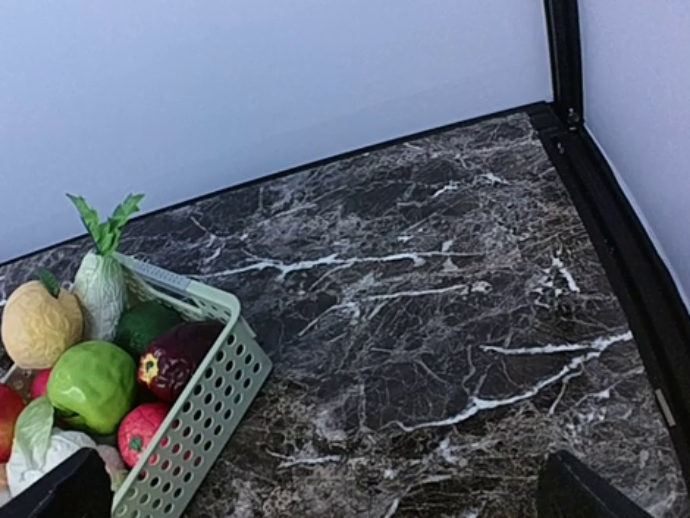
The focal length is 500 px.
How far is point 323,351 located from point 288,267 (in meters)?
0.107

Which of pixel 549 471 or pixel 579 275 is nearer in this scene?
pixel 549 471

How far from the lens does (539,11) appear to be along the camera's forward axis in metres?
0.472

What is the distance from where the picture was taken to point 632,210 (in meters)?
0.414

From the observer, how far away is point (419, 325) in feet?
1.319

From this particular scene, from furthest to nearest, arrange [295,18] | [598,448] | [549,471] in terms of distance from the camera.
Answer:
[295,18], [598,448], [549,471]

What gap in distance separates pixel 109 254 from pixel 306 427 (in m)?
0.224

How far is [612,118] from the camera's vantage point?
441 mm

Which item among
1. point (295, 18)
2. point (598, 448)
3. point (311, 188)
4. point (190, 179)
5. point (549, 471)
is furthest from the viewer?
point (190, 179)

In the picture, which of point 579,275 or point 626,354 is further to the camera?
point 579,275

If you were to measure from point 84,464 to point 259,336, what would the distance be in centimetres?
36.1

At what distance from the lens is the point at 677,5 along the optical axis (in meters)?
0.259

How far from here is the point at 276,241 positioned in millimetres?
518

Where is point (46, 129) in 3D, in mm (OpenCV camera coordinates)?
(-384, -163, 554)

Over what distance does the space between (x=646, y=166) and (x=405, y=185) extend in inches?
9.42

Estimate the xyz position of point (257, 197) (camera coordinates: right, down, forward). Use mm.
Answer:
(-102, -72, 578)

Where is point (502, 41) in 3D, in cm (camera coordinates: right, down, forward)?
(17.6, -23.6, 50.0)

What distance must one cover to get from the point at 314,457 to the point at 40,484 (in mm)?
302

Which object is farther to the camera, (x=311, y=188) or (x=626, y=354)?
(x=311, y=188)

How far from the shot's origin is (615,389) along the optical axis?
0.313 metres

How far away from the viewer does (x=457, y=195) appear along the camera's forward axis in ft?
1.572

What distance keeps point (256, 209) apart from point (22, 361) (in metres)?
0.303

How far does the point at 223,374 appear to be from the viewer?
1.178ft
